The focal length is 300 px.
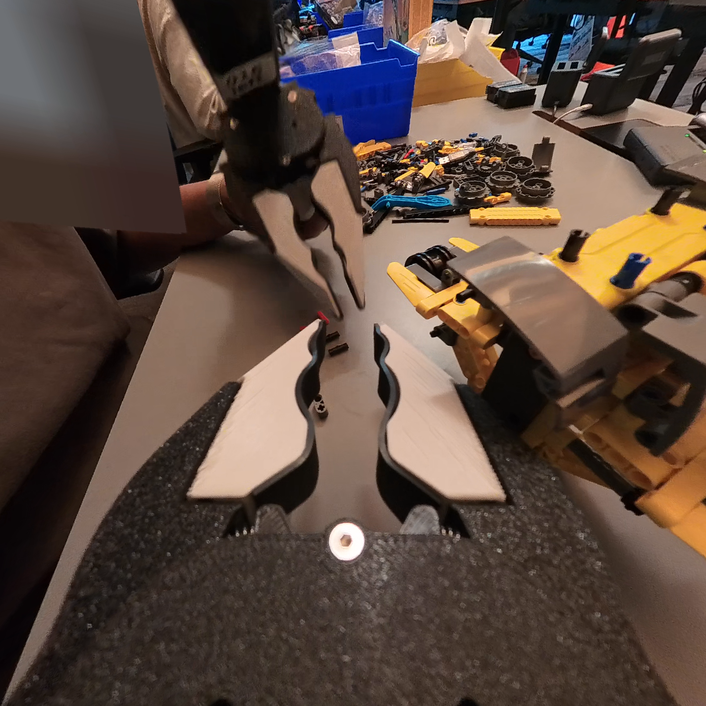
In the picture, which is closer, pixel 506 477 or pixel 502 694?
pixel 502 694

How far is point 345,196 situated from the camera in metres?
0.211

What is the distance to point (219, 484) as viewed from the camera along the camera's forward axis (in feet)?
0.214

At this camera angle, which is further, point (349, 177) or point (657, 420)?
point (349, 177)

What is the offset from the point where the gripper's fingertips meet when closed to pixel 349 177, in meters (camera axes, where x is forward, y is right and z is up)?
(0.058, -0.002, 0.110)

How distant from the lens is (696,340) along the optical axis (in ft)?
0.227

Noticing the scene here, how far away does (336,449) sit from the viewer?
0.617 feet

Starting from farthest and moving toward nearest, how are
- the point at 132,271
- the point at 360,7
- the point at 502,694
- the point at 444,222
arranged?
1. the point at 360,7
2. the point at 132,271
3. the point at 444,222
4. the point at 502,694

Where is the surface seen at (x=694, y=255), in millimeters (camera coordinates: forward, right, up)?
(88, 101, 29)

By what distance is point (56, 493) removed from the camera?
0.649 ft

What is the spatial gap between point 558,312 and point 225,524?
0.088 m

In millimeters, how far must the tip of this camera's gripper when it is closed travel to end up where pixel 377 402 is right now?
74

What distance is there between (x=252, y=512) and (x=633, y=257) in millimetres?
113

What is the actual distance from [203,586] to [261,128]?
0.826 feet

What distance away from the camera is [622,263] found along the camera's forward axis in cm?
8.8

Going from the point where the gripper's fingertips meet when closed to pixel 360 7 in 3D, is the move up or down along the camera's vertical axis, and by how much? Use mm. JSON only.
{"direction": "up", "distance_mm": 2132}

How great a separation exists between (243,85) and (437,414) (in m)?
0.237

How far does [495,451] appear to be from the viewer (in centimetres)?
7.3

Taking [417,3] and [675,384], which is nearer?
[675,384]

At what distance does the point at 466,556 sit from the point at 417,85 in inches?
34.77

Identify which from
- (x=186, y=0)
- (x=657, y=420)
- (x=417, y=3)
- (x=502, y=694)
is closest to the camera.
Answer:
(x=502, y=694)

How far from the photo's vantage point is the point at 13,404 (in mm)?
183

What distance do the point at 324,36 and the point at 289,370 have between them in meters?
2.711

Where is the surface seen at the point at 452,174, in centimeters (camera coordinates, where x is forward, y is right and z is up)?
(40.4, 13.6, 24.4)

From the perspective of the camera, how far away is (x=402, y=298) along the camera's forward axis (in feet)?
0.885

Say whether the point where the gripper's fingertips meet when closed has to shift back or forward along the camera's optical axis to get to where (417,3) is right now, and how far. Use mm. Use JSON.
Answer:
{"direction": "forward", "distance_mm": 559}

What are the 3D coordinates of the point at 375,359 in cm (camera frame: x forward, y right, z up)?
(13.6, 1.1, -0.3)
